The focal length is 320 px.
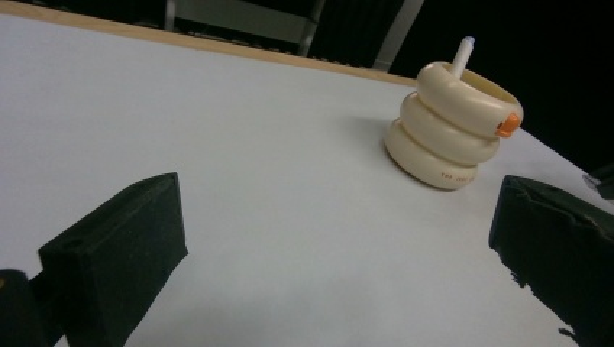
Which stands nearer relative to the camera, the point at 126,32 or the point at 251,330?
the point at 251,330

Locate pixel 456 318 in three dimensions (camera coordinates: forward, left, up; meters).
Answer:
(0.198, -0.095, -0.092)

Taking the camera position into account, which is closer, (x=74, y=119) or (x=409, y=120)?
(x=74, y=119)

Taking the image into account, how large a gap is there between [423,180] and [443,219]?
0.146ft

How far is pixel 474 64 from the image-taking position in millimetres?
1119

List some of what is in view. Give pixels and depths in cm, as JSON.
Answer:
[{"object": "cream ringed holder", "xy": [449, 130], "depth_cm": 27.9}, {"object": "white pen", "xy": [461, 54], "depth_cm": 28.6}]

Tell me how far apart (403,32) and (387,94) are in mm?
2540

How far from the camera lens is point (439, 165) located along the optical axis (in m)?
0.295

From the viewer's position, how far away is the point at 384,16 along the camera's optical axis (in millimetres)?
2464

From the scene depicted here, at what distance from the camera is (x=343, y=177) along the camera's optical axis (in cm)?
27.6

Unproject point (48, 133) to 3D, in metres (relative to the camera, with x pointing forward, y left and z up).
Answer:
(0.199, 0.165, 0.026)

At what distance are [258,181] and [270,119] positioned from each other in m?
0.096

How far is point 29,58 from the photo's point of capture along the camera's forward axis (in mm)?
251

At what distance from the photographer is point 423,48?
1.371 metres

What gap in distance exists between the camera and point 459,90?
0.264 metres

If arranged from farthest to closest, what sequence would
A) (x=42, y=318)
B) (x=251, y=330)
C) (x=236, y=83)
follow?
1. (x=236, y=83)
2. (x=251, y=330)
3. (x=42, y=318)

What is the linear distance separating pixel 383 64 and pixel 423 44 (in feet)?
5.095

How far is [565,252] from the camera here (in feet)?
0.215
